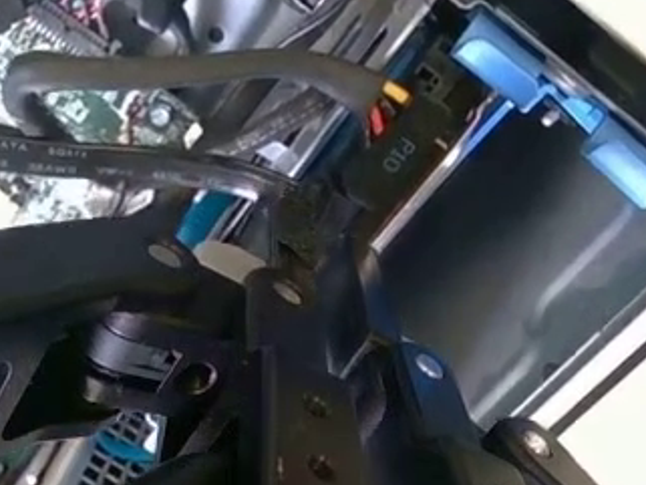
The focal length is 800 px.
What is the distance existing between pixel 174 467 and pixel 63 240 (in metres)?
0.04

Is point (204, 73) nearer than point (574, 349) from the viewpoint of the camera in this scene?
Yes

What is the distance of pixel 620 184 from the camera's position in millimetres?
153

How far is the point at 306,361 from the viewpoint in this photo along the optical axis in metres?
0.10

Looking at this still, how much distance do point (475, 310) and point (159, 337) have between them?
13.2 cm

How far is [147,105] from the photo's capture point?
29.1cm

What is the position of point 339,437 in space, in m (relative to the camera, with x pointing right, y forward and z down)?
(0.002, 0.088, 0.022)

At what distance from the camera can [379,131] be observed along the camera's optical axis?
15.2 centimetres

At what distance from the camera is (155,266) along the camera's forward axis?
106 millimetres

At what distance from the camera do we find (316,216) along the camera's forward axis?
0.485 ft

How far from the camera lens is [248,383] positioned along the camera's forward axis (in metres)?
0.09

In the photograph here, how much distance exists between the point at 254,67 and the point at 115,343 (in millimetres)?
59

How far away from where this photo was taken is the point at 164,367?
10.9 cm

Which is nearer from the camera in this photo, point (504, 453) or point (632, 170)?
point (504, 453)

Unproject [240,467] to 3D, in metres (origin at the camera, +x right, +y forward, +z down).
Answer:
(-0.009, 0.084, 0.024)

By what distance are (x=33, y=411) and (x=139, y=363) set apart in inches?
0.60

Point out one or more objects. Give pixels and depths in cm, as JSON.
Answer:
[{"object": "black power plug", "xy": [387, 145], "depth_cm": 15.3}]

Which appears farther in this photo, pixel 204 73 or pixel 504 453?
pixel 204 73
